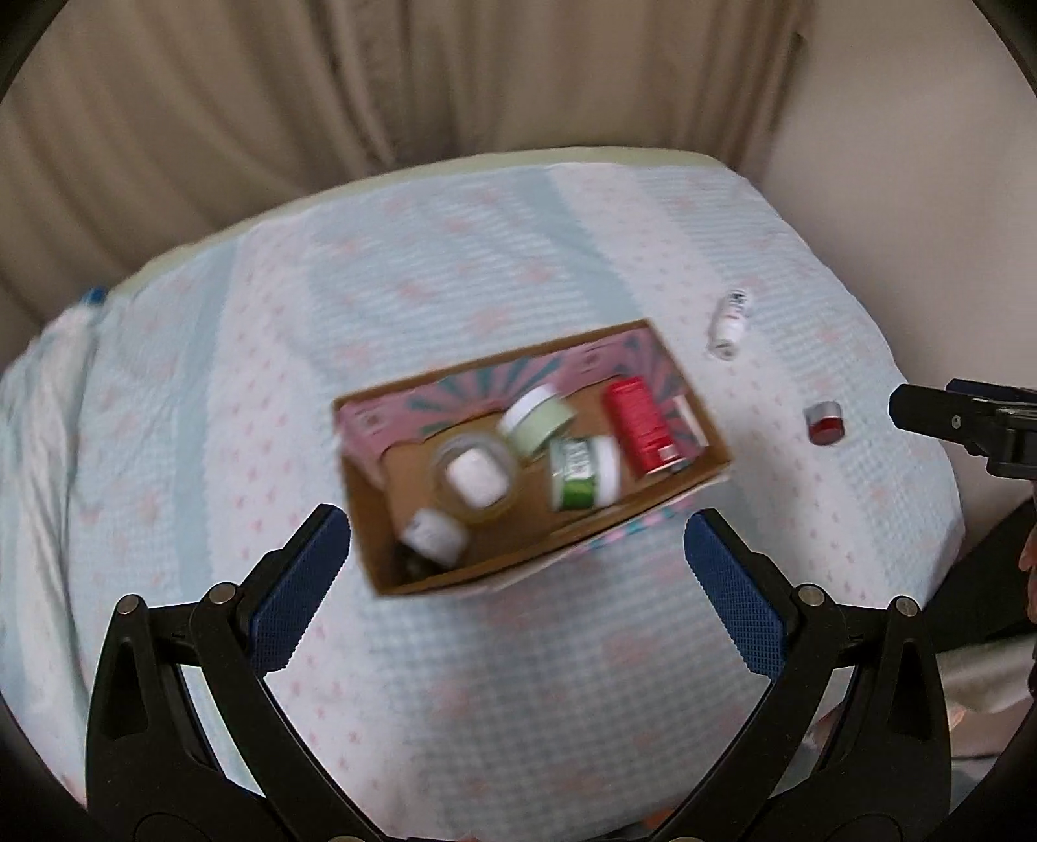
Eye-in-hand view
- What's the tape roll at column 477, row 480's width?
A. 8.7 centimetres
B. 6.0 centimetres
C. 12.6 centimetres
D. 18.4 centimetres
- A
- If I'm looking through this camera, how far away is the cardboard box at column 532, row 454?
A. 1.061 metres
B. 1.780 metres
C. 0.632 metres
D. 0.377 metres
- D
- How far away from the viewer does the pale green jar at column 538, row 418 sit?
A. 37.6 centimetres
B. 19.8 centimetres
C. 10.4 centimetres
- A
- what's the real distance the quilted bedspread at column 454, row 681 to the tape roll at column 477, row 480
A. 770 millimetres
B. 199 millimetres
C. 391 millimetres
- B
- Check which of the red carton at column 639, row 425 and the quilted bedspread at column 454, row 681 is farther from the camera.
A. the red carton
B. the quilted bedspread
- A
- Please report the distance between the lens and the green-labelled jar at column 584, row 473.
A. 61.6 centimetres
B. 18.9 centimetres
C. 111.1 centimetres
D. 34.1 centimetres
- D
